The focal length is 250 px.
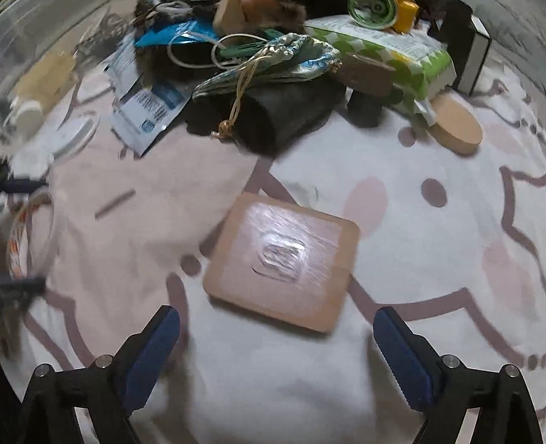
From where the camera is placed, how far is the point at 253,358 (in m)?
0.103

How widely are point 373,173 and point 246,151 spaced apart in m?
0.078

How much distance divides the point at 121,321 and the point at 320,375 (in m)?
0.106

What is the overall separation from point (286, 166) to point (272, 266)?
6.4 centimetres

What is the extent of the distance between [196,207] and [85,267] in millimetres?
81

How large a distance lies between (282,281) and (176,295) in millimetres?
55

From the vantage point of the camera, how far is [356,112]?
16.2 centimetres

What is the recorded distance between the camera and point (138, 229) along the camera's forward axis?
130 mm

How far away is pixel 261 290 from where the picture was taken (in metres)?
0.107

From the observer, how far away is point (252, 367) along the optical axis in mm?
101

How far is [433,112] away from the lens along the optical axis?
15.1 centimetres

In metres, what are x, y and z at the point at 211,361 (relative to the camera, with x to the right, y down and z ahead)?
(-0.029, 0.065, 0.103)

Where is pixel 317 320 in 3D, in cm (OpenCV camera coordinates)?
(1.9, 4.2, 10.1)

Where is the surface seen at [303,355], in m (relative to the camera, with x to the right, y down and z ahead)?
(0.014, 0.060, 0.102)

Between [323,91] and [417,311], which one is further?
[323,91]

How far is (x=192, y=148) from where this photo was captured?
152mm

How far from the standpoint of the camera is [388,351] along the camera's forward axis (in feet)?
0.270

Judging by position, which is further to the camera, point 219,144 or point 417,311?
point 219,144

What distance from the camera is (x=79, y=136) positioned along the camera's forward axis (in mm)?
163

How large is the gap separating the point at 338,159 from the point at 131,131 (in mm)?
149
